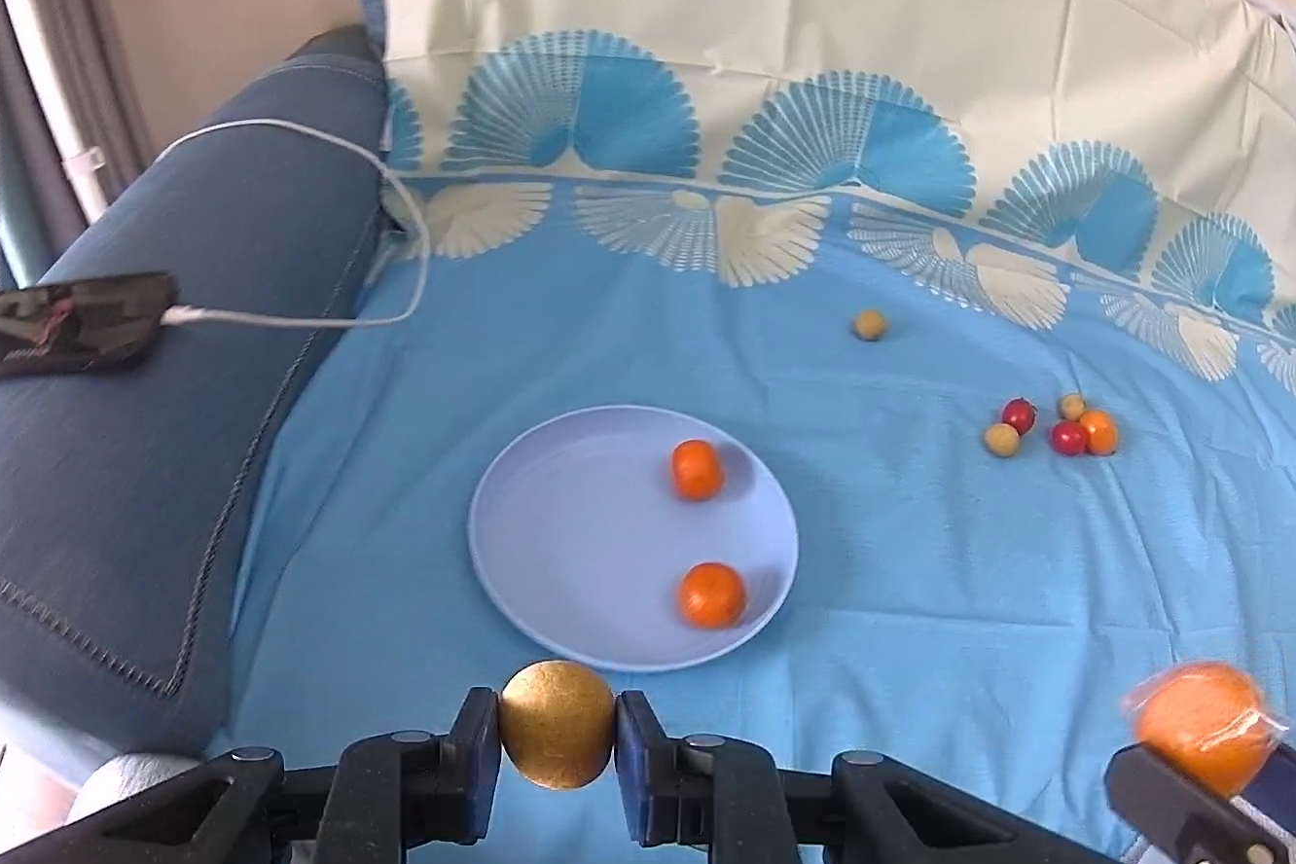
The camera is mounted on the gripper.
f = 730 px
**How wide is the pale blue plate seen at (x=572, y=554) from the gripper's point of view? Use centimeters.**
Approx. 20.0 cm.

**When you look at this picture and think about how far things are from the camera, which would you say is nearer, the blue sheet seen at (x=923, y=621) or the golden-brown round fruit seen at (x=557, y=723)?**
The golden-brown round fruit.

